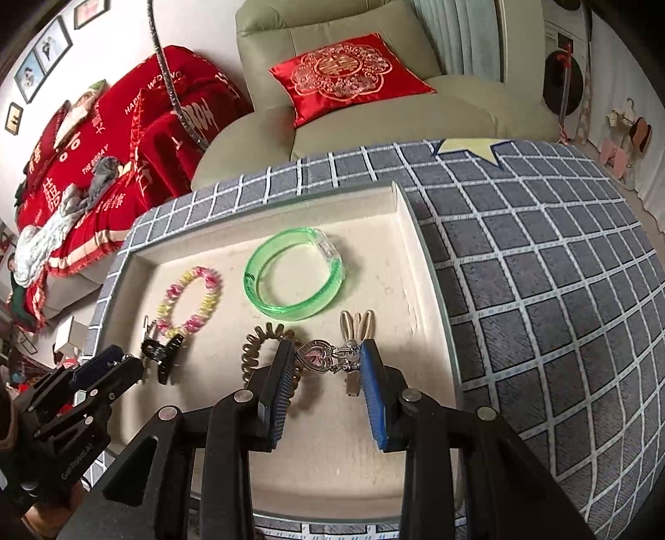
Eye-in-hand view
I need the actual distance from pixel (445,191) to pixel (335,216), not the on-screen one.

10.7 cm

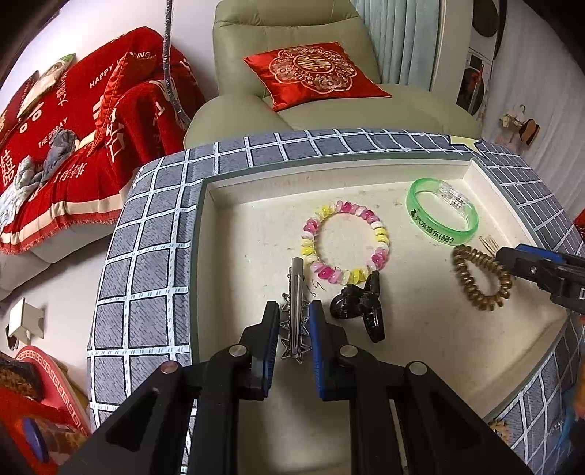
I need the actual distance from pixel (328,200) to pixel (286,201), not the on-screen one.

3.5 cm

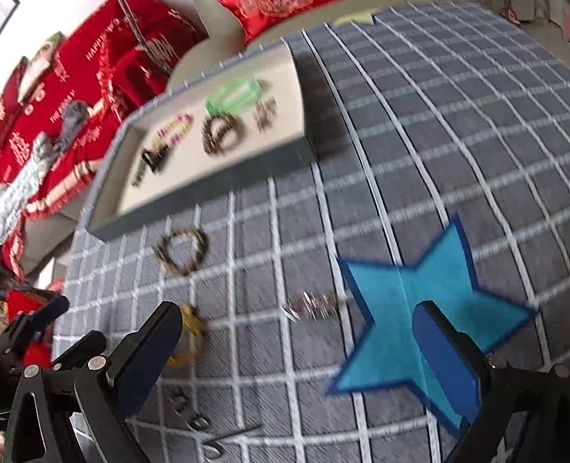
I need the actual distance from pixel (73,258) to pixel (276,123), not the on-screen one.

36.8 cm

